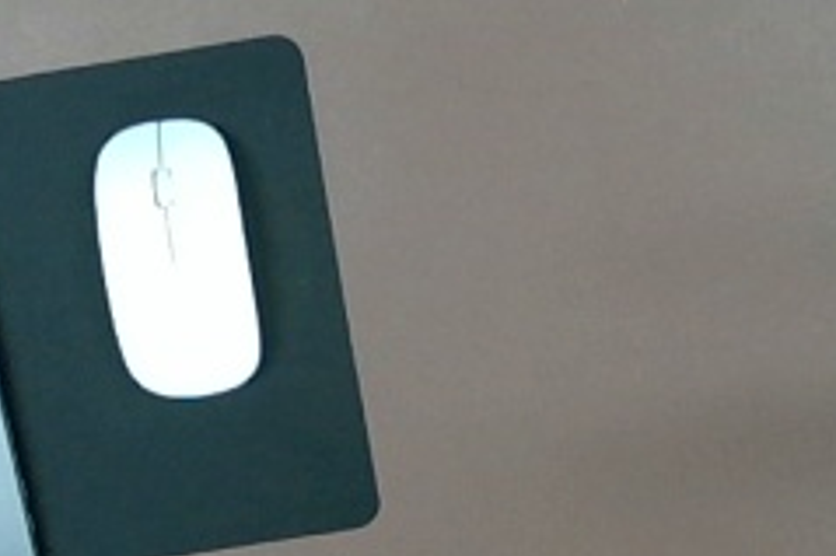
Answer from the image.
Ignore everything else; how wide is the smooth white mouse at pixel <169, 218>? Give it in millimeters. -> 58
What would a ruler say the smooth white mouse at pixel <169, 218> is, lengthwise? Give it in millimeters. -> 114
depth of the smooth white mouse at pixel <169, 218>
Give it in millimeters. -> 553
